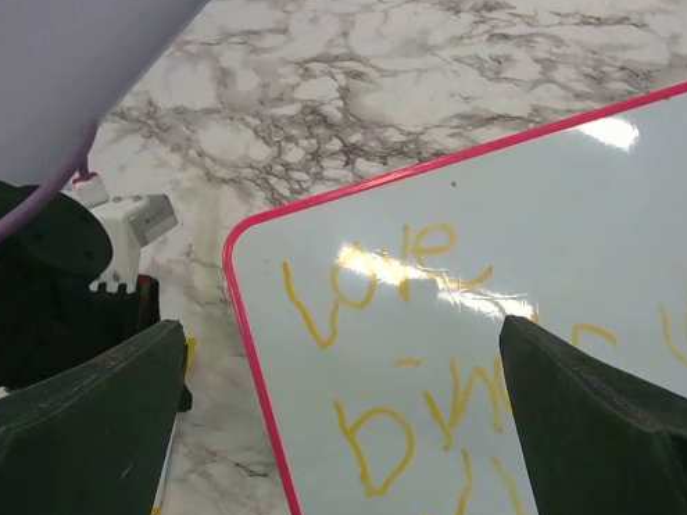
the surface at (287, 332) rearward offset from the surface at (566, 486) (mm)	220
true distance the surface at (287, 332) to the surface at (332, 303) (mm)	31
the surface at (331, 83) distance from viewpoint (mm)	635
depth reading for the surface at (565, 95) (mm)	536
